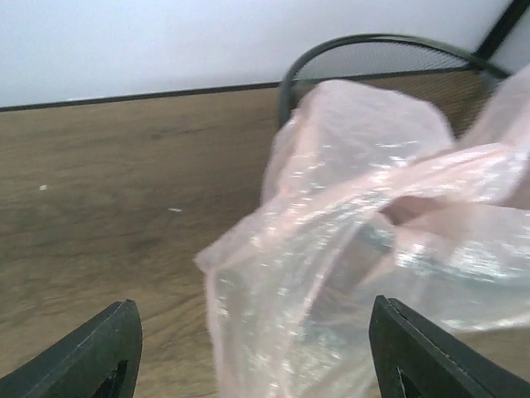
(1) Give the lateral move that would center the gripper on the bag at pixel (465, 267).
Solution: It comes to 10.8 centimeters right.
(2) How far in front of the tool tip does the bag sit along the tool axis, ignoring sideways offset?
Solution: Still 7.6 centimeters.
